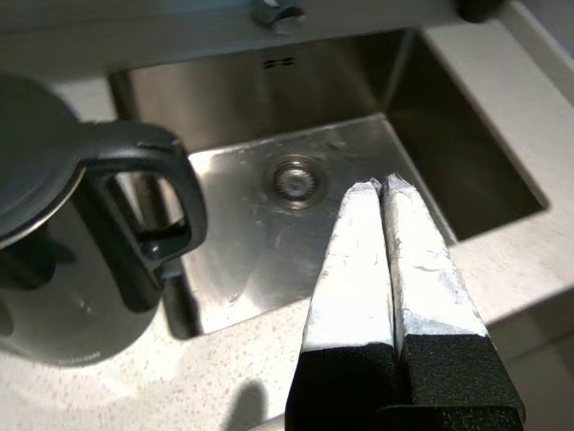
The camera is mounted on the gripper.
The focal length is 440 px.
Question: Do you know how wide the drain @ column 296, row 176 is?
Answer: 9.9 centimeters

Question: What's the length of the vector from the drain @ column 296, row 176 to the kettle @ column 38, row 258?
Answer: 58.1 centimeters

Question: What's the distance from my viewpoint to the kettle?
Answer: 24.7 centimeters

